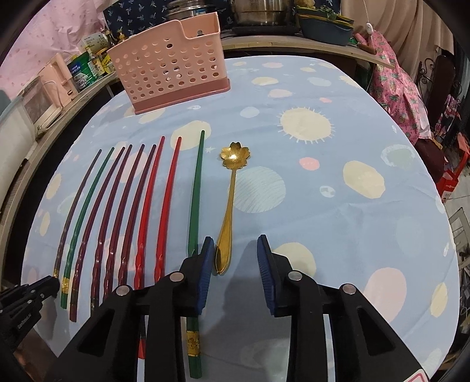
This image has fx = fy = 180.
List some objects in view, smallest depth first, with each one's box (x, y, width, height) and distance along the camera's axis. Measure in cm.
- red chopstick: [134, 136, 31, 154], 11.9 cm
- red chopstick: [154, 137, 28, 146], 12.4 cm
- gold flower spoon: [215, 142, 35, 133], 16.8 cm
- pink plastic basket: [108, 12, 122, 102], 20.9 cm

